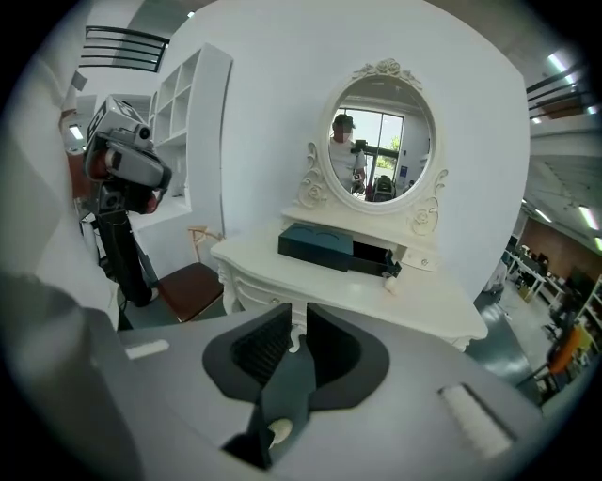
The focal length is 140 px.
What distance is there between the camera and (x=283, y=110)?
0.625 m

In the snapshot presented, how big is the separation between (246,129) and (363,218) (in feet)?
2.955

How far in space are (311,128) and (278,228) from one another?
545 mm

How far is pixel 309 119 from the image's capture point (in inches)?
23.44

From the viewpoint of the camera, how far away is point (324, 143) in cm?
58.5

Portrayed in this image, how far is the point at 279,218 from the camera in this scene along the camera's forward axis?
33.80 inches

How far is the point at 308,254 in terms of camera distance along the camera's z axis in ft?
1.608

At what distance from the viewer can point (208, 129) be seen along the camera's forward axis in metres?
0.741

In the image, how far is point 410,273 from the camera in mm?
489

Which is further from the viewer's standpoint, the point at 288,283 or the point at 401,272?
the point at 401,272

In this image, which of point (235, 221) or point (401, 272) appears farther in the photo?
point (235, 221)

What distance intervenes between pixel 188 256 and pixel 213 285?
1.144 feet

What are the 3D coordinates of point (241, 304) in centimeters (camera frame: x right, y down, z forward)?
(-28.5, 31.8, 61.3)

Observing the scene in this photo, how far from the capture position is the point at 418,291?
0.396 meters

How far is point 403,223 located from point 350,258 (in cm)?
37.6

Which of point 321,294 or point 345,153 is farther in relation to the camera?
point 345,153

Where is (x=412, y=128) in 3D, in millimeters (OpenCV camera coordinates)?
(511, -506, 452)

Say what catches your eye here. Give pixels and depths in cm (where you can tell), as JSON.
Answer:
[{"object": "oval mirror", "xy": [381, 141]}, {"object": "stand", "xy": [343, 293], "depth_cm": 38.6}, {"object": "box", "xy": [320, 245], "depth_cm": 46.6}]
